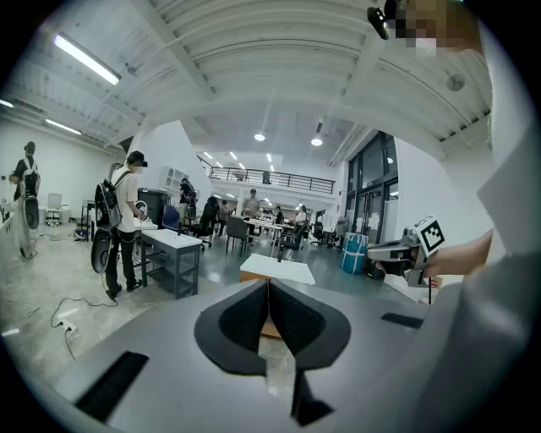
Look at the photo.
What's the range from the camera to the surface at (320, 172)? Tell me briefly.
The distance from the camera to the surface at (320, 172) is 641 cm.
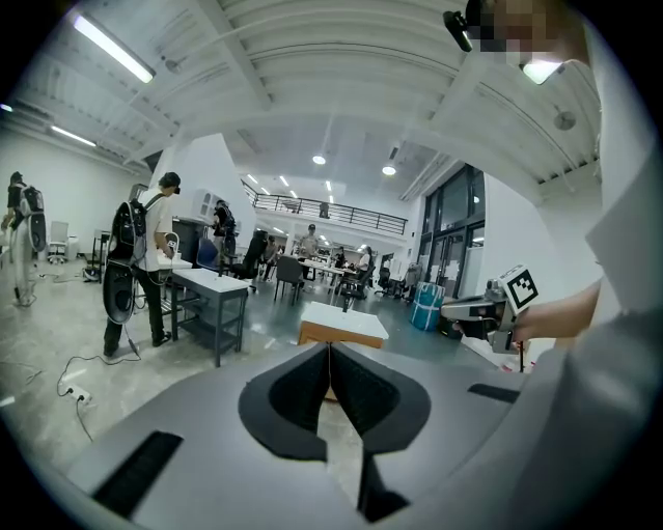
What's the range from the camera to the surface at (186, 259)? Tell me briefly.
The distance from the camera to the surface at (186, 259) is 173 cm.
